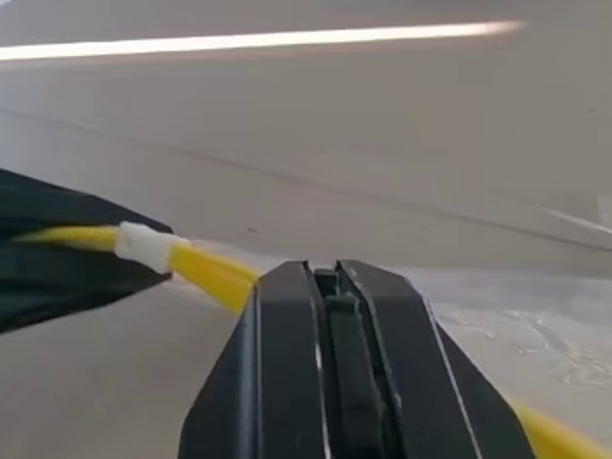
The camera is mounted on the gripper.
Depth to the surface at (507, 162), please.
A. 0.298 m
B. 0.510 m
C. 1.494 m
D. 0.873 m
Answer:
A.
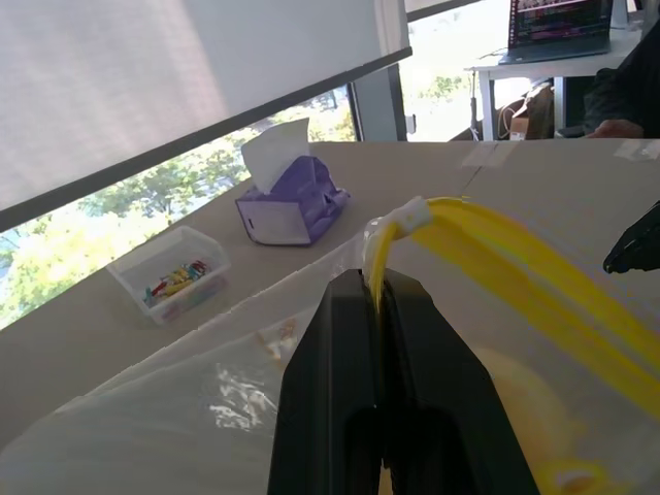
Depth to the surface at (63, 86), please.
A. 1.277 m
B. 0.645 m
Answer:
B.
